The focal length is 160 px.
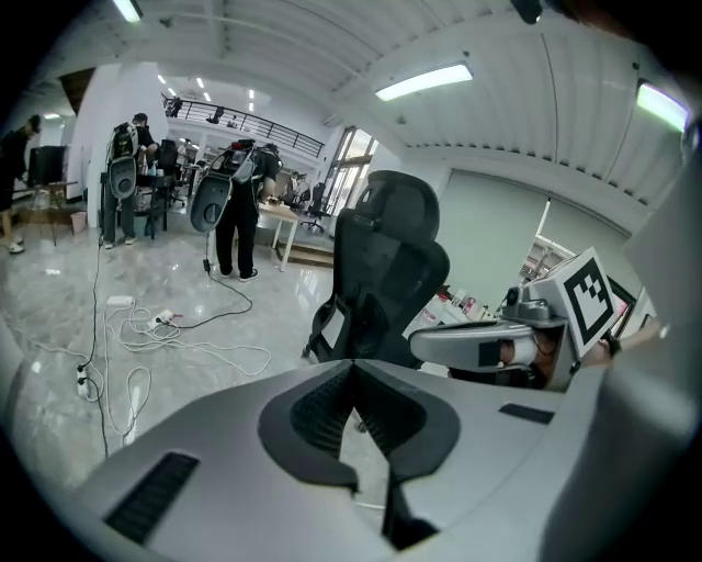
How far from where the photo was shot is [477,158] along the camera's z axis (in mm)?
1854

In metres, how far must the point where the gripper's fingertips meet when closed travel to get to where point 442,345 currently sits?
0.066

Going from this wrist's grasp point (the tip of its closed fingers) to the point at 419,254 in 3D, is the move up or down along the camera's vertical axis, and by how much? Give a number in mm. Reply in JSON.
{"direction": "up", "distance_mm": 117}

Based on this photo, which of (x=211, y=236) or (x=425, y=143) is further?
(x=425, y=143)

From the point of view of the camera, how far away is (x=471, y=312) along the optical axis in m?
2.076

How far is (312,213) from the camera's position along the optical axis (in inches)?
159.52

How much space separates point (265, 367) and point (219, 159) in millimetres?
1626

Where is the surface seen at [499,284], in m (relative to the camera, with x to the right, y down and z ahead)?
(2.168, 0.076, 1.938)

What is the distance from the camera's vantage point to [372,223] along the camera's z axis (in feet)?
1.496

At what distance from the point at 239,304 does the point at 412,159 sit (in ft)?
13.008

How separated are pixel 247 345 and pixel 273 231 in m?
2.310

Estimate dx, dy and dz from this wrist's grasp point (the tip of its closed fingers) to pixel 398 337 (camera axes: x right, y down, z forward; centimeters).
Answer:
(15.3, 14.1, 41.7)

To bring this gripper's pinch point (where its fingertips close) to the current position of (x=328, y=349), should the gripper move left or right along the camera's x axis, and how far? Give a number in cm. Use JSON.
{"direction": "left", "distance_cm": 10.5}

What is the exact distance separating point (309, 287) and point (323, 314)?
51.43 inches

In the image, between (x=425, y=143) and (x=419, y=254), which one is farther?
(x=425, y=143)

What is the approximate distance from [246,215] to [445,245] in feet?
9.456

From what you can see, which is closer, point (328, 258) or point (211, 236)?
point (211, 236)

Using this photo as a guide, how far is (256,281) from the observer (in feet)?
5.612

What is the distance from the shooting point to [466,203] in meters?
2.302

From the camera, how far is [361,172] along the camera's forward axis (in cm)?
470.2

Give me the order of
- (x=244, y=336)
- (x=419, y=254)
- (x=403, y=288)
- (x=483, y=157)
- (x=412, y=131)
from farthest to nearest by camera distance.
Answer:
(x=412, y=131)
(x=483, y=157)
(x=244, y=336)
(x=403, y=288)
(x=419, y=254)

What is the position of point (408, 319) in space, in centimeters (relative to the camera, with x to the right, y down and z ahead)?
(17.4, 12.2, 47.7)

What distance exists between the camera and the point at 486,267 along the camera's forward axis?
6.870 ft

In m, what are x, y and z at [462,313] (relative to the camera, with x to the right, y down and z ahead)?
(1.684, 0.511, 2.204)

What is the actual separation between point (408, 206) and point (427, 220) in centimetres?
6.6

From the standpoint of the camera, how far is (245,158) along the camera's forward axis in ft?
3.259

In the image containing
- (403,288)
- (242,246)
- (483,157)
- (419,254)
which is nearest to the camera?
(419,254)
